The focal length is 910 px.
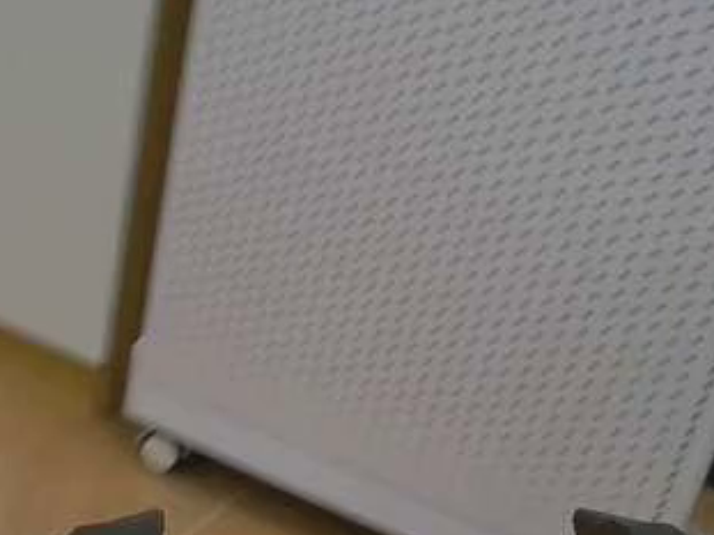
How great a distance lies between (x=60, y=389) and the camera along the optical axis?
1081 mm

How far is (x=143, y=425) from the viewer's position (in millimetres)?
1047

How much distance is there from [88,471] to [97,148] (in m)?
0.341

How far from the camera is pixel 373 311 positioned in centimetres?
81.7

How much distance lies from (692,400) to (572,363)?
96 mm

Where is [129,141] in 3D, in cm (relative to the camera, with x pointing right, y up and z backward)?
(-23.5, 12.9, -93.2)

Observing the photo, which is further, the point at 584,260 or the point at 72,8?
the point at 72,8

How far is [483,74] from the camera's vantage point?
0.741 metres

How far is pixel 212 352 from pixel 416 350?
0.722 feet

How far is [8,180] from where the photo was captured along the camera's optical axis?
1.010 metres

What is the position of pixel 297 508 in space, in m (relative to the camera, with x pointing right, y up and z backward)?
(-0.065, -0.260, -0.957)

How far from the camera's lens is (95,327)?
0.996 m

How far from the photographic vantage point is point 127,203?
37.38 inches

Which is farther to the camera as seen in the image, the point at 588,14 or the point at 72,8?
the point at 72,8

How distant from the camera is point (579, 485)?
76.3 cm

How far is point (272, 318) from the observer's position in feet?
2.834

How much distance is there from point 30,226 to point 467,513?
0.575 meters

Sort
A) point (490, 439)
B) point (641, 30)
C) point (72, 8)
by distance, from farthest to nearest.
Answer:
point (72, 8)
point (490, 439)
point (641, 30)

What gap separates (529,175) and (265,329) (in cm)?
29.4

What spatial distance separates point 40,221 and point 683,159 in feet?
2.215

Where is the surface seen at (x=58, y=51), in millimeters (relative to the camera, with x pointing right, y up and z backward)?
(-314, 225, -950)

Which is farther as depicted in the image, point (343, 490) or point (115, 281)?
point (115, 281)

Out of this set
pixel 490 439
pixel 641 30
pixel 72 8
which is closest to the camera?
pixel 641 30
